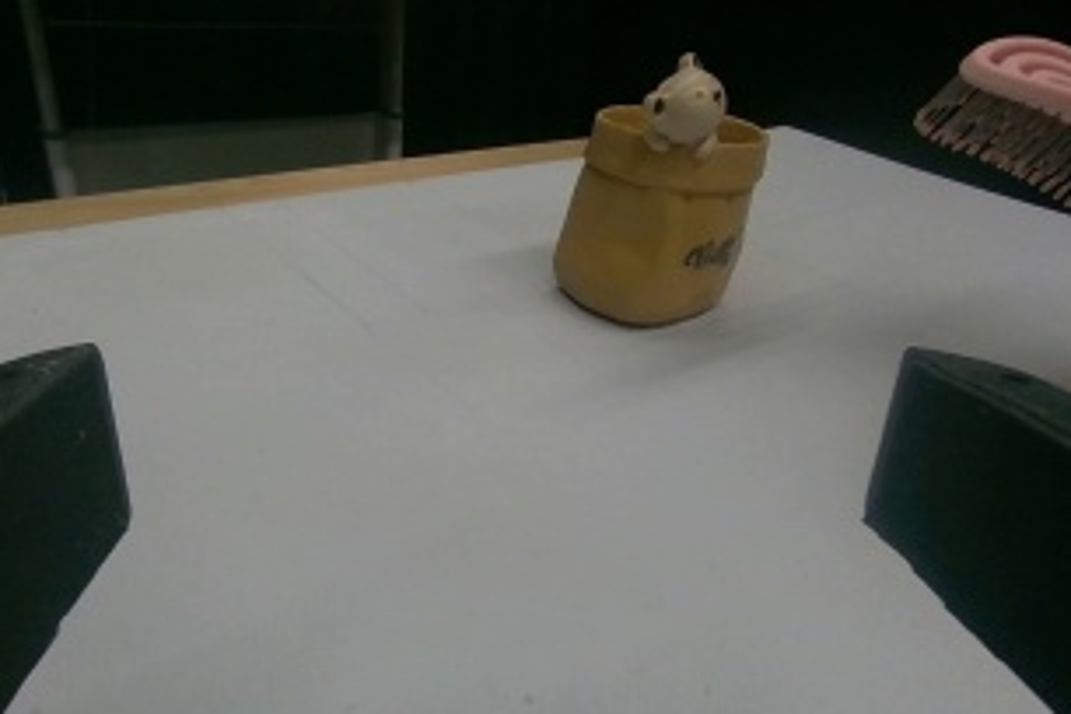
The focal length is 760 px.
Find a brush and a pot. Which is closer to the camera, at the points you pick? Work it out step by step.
Brush: at (1065, 106), depth ~ 22.8 cm
Pot: at (663, 218), depth ~ 30.3 cm
Depths: 22.8 < 30.3
Closer to the camera: brush
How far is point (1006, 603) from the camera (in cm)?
7.3
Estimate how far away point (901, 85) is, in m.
1.091
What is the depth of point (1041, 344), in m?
0.360
